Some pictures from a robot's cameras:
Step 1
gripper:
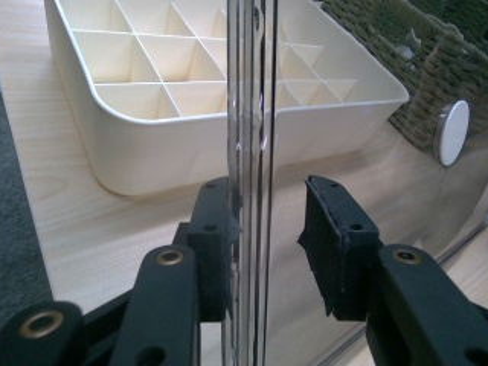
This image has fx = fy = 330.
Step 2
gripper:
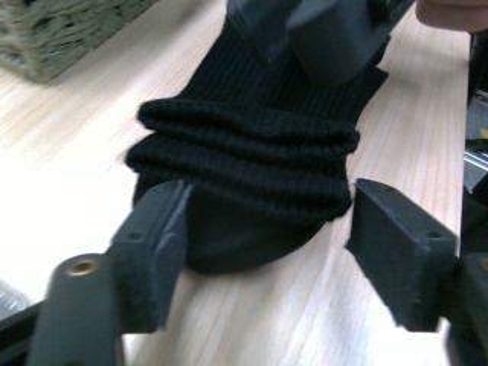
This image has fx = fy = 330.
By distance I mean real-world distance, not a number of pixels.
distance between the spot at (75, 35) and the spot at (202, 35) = 69 millimeters.
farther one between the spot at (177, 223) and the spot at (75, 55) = The spot at (75, 55).
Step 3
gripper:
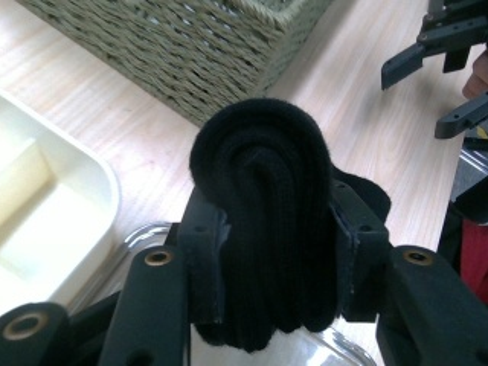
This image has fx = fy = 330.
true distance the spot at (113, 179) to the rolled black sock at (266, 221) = 93 millimeters.
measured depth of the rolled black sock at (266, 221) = 81 millimeters.
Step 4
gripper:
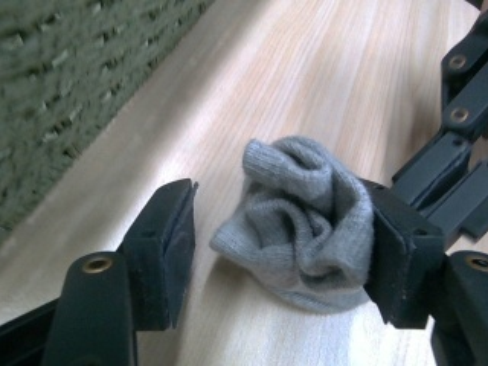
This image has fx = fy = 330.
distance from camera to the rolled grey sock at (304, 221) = 86 millimeters.
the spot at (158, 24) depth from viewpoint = 133 millimeters.
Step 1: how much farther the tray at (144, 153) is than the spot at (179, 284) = 129 millimeters.
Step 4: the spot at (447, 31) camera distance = 261 millimeters.
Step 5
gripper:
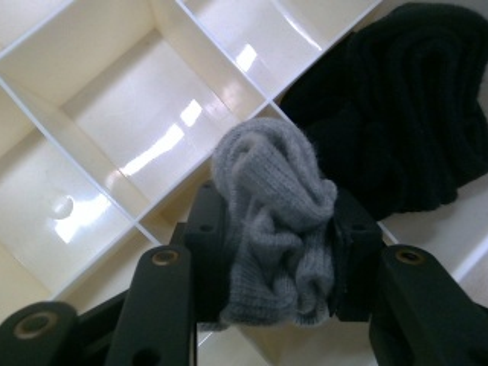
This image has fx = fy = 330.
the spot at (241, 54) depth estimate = 154 millimeters.
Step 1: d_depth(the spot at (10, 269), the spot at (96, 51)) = 486 millimeters.
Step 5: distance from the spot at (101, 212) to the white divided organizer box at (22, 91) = 58 millimeters.
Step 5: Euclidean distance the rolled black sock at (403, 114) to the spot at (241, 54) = 86 millimeters.
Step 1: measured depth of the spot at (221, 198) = 90 millimeters.
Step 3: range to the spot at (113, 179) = 147 millimeters.
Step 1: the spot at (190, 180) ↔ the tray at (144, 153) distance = 58 millimeters.
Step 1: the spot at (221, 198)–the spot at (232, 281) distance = 22 millimeters.
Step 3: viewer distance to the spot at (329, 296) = 85 millimeters.
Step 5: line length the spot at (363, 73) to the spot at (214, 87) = 68 millimeters.
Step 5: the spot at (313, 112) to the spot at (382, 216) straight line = 42 millimeters.
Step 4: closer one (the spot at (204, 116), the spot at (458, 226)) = The spot at (458, 226).
